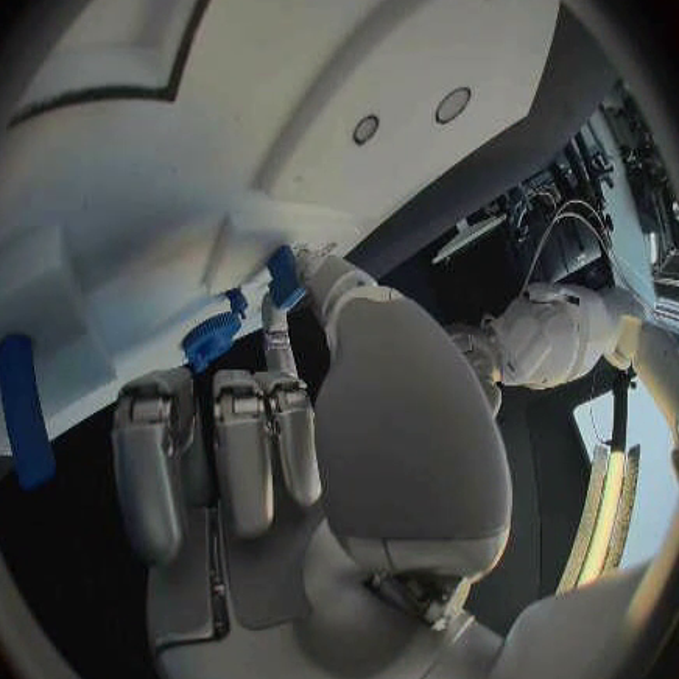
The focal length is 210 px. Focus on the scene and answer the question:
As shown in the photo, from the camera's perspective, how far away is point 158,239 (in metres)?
0.059

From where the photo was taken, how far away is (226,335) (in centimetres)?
17.6

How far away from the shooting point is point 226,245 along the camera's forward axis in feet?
0.279

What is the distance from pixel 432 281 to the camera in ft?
7.118

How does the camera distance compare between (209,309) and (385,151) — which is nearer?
(385,151)

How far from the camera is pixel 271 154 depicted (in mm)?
65

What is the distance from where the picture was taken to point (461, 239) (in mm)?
1142

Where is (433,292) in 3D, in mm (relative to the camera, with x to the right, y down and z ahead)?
(1043, -424, 2186)

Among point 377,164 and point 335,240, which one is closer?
point 377,164

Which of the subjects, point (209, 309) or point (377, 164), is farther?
point (209, 309)

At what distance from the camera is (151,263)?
65 millimetres

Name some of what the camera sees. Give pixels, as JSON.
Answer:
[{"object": "long bar", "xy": [19, 408]}]

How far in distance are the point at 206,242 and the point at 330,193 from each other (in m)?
0.066

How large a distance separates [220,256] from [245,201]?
26 millimetres

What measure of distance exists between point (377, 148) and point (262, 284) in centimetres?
12.6

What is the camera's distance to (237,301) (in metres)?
0.142

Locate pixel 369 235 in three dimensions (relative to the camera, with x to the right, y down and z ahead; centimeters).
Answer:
(3.4, -9.2, 22.3)

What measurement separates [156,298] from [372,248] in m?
0.255
